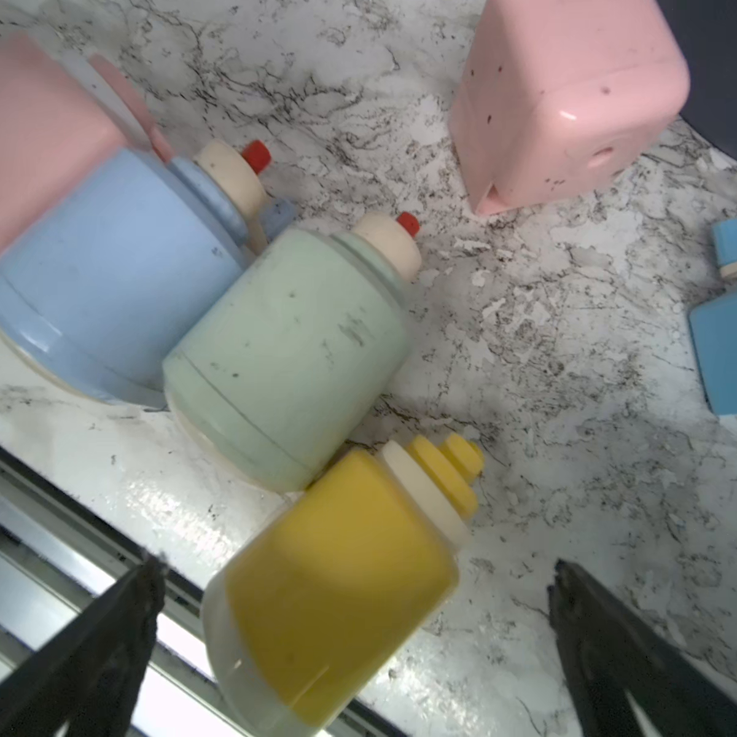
Lateral offset, tool tip to the yellow bottle (mm)? Reply in plain English. The lateral shift required before the jaws line up with the yellow bottle is 7 mm left.
Tell me the along-axis distance from the gripper's tips to the pink bottle-shaped pencil sharpener at x=570, y=96. Report lengths in mm. Reply in plain English. The approach-axis offset between the TCP and the pink bottle-shaped pencil sharpener at x=570, y=96 is 95 mm.
The pink bottle-shaped pencil sharpener at x=570, y=96: left or right of the hand? Reply in plain English. Relative to the end effector, the pink bottle-shaped pencil sharpener at x=570, y=96 falls on the right.
Looking at this wrist-camera photo, should the end effector go up or down to be pointed right at the pink bottle-shaped pencil sharpener at x=570, y=96? Reply in plain English. In the wrist camera image, pointing straight at the pink bottle-shaped pencil sharpener at x=570, y=96 requires the gripper to move up.
